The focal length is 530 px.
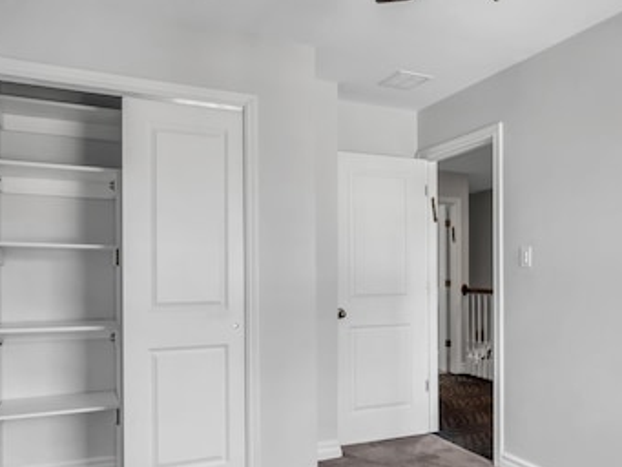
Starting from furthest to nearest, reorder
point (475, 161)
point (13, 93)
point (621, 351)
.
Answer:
point (475, 161) → point (13, 93) → point (621, 351)

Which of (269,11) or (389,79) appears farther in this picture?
(389,79)

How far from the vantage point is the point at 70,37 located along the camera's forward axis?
2.67 metres

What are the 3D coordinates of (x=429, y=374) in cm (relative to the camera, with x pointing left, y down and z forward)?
(-91, 108, 398)

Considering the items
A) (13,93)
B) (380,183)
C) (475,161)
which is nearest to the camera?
(13,93)

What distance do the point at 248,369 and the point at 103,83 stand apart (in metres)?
1.62

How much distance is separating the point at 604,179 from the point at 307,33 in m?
1.76

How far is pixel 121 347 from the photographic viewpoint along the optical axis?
274 centimetres

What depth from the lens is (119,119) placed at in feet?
10.9

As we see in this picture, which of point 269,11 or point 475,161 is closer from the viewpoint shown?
point 269,11

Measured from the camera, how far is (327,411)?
11.5 ft

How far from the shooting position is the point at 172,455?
8.89ft

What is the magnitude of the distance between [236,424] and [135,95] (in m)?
1.79

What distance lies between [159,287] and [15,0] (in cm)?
147

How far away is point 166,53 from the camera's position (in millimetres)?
2850

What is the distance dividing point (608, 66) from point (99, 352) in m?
3.29

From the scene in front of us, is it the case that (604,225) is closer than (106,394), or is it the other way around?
(604,225)

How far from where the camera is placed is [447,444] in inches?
145

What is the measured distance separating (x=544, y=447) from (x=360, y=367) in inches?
52.2

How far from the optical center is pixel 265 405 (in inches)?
114

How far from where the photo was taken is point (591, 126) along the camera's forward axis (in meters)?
2.77

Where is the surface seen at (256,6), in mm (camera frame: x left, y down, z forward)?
(262, -1112, 2711)

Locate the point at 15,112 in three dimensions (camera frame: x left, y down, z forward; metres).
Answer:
(1.69, -0.69, 3.20)
